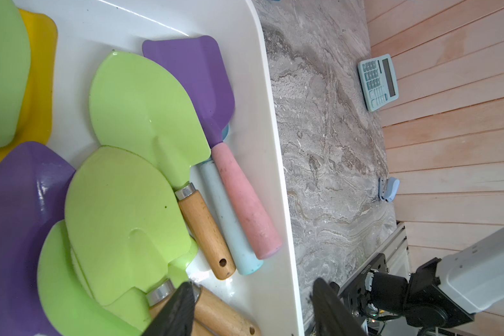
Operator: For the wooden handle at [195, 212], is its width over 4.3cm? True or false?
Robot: False.
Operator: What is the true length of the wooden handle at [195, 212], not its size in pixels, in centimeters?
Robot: 7.7cm.
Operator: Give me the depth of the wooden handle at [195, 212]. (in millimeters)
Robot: 183mm.
